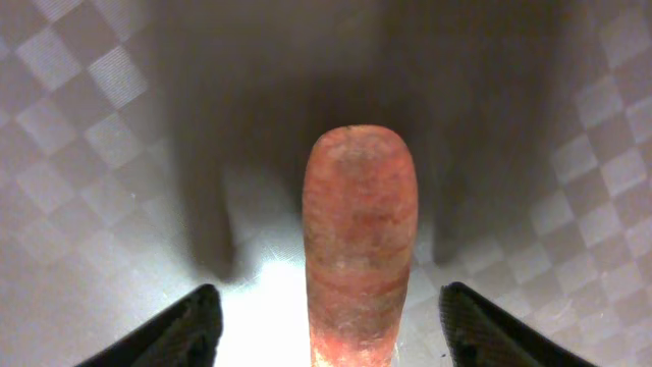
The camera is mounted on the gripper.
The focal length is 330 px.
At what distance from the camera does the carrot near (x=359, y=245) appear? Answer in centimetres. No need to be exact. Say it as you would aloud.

Seven centimetres

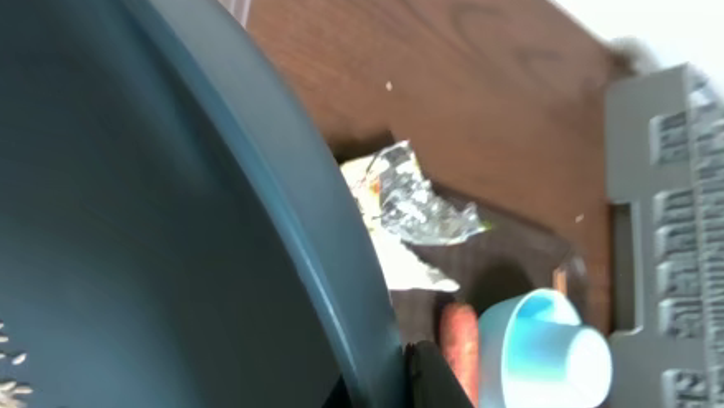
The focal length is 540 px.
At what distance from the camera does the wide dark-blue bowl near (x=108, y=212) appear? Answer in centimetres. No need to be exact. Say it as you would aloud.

Thirteen centimetres

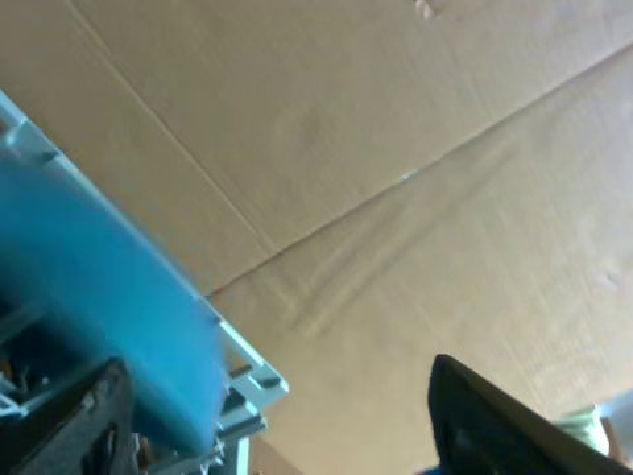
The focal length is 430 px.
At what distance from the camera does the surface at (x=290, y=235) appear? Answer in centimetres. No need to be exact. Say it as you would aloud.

Thirty-seven centimetres

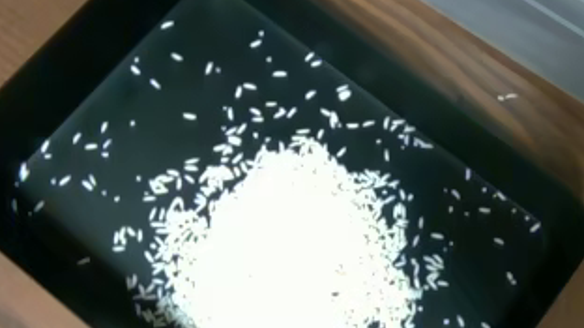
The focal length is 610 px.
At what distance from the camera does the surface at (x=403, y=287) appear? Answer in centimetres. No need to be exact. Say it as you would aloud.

Thirty-one centimetres

